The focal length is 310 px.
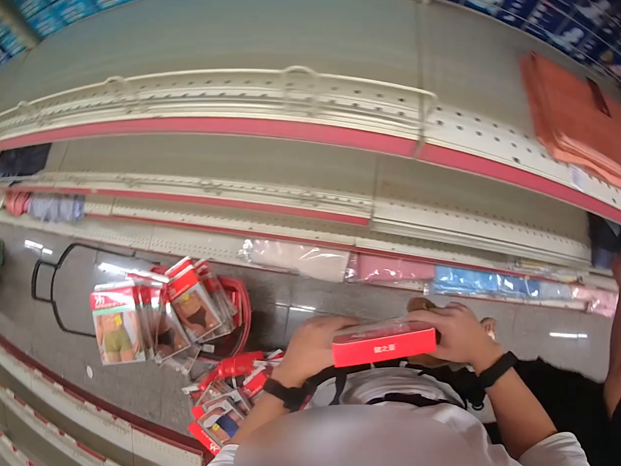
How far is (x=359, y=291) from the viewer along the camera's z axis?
4.697 ft

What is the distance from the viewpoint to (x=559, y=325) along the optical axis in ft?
4.999

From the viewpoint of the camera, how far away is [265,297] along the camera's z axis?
4.819 ft

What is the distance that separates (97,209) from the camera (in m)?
0.994

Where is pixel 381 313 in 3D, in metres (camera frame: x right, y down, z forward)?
(0.356, 0.400, 1.462)

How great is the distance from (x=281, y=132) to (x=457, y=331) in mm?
364

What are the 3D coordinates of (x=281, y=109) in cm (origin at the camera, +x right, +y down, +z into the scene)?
(-3.2, -13.2, 30.8)

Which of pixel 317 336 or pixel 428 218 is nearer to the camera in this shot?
pixel 317 336

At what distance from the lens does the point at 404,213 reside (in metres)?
0.623

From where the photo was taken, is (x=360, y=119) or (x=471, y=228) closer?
(x=360, y=119)

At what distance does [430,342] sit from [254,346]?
1168mm

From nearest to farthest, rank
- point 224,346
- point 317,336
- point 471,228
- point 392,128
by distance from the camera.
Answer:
point 392,128 < point 317,336 < point 471,228 < point 224,346

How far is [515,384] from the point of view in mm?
329

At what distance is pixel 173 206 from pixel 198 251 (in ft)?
1.220

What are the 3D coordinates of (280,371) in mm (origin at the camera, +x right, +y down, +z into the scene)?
(-49, 217, 446)

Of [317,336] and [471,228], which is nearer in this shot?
[317,336]

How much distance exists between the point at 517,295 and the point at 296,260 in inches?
42.39

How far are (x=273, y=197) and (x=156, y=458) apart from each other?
131.2 cm

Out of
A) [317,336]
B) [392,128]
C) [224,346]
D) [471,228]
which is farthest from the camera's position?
[224,346]

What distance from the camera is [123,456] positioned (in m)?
1.007

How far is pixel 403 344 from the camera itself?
35.0cm

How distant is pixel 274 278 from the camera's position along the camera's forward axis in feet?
4.820

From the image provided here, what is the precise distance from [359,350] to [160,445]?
133.4cm
